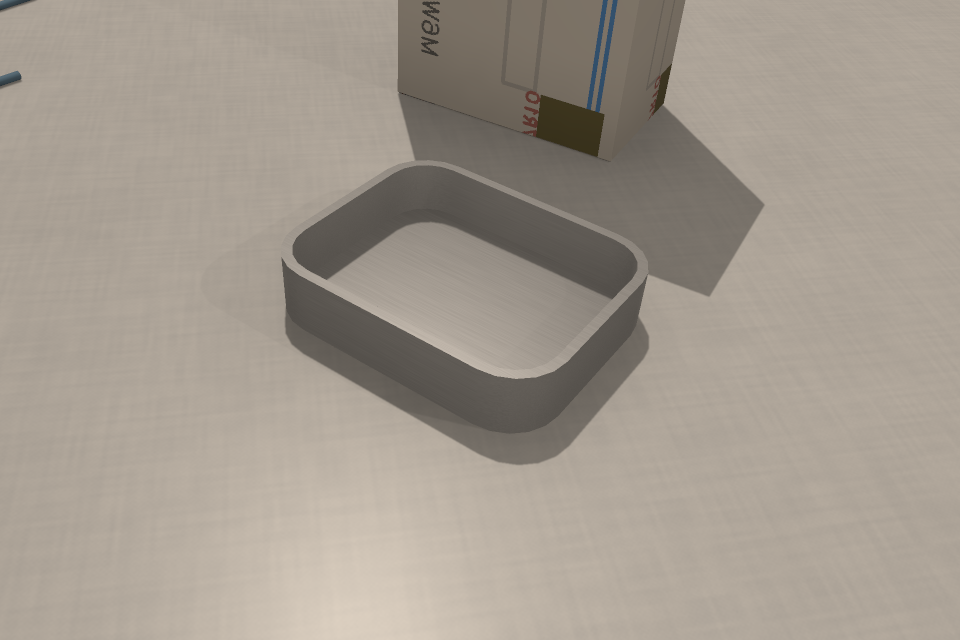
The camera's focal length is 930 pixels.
Question: Estimate the true distance between the tray at (465,291) and pixel (449,139).
Answer: 9.7 cm

Question: Is pixel (602,451) farther from the camera than the tray at (465,291), or is it the other way around?
Answer: the tray at (465,291)

Question: quick check: pixel (653,7) or pixel (511,393) closer to cam?
Answer: pixel (511,393)

Question: Pixel (603,272) is how far from the camera?
Answer: 28.7 cm

Question: From pixel (511,393), how far is pixel (368,226)?
Answer: 9.3 cm

Question: Find the depth of pixel (279,559).
Answer: 20.9 cm

Question: Estimate the camera's range to pixel (449,139).
Answer: 35.7 cm

